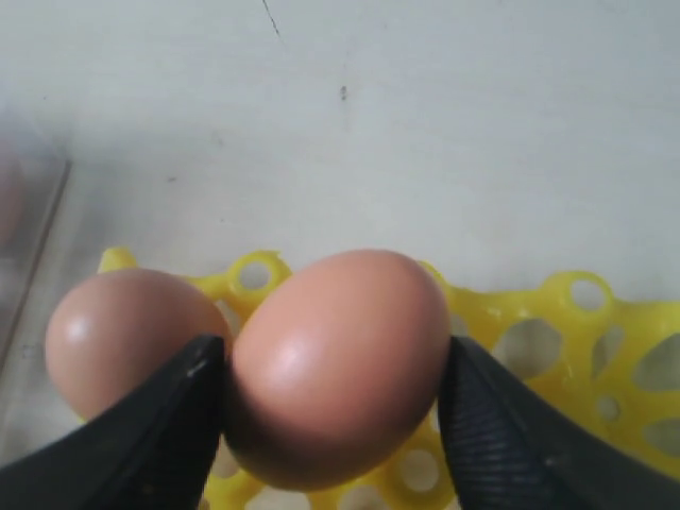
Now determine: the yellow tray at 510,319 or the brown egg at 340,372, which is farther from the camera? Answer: yellow tray
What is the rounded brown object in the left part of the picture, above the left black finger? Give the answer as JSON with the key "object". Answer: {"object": "egg"}
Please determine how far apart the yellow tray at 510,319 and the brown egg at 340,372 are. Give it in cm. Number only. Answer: 9.8
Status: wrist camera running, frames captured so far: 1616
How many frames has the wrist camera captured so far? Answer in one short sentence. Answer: The wrist camera has captured 1616 frames so far.
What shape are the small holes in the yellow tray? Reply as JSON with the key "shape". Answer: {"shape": "round"}
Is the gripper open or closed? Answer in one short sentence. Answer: The gripper is closed around an egg, which keeps its fingers apart.
